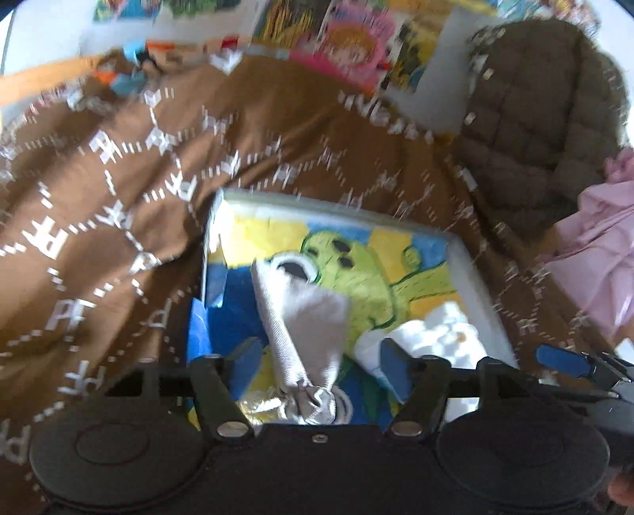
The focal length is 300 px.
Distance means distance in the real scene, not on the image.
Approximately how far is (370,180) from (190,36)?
722mm

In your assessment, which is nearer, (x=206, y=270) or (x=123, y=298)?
(x=123, y=298)

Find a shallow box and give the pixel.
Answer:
(467, 262)

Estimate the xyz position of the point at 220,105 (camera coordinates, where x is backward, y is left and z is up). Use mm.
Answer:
(-341, 136, 228)

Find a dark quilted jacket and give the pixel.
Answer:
[542, 119]

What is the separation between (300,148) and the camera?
381mm

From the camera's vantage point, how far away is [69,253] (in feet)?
0.541

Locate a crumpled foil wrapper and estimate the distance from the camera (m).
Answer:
(257, 406), 0.188 m

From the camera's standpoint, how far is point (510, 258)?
17.44 inches

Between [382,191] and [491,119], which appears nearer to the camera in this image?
[382,191]

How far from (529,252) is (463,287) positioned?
16.1 centimetres

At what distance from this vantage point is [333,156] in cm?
40.7

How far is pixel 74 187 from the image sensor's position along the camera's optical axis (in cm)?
17.5

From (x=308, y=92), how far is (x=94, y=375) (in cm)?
47.0

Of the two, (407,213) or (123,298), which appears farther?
(407,213)

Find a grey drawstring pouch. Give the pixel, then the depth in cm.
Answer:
(304, 317), 27.0 cm

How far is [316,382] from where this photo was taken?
0.722 ft

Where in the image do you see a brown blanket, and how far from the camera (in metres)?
[119, 197], 0.221 metres

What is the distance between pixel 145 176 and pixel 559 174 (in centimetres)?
72.8

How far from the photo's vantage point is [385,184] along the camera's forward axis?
426 millimetres

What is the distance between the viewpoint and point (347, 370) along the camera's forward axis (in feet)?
0.888

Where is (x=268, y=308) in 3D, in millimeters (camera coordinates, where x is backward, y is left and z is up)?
(-234, 41, -28)
